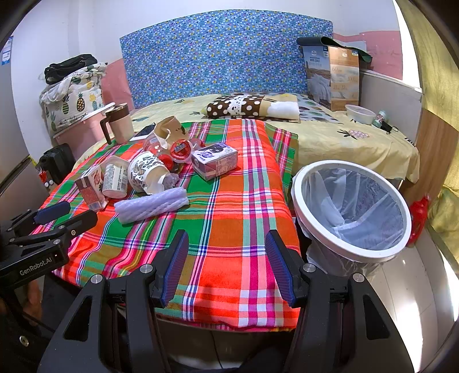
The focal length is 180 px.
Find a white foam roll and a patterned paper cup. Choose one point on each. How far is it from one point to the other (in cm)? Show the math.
White foam roll: pixel (152, 205), depth: about 23.4 cm
Patterned paper cup: pixel (148, 172), depth: about 23.8 cm
Difference across the image: about 4.8 cm
Depth difference = 23.8 - 23.4 = 0.4 cm
Total distance = sqrt(difference across the image^2 + depth difference^2) = sqrt(4.8^2 + 0.4^2) = 4.8 cm
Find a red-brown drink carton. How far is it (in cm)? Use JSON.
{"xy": [92, 186], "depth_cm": 23.7}
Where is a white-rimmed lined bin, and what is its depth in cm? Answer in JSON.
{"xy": [351, 209], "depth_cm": 34.7}
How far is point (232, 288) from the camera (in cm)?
15.4
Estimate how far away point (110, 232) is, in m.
0.221
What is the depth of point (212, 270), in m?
0.173
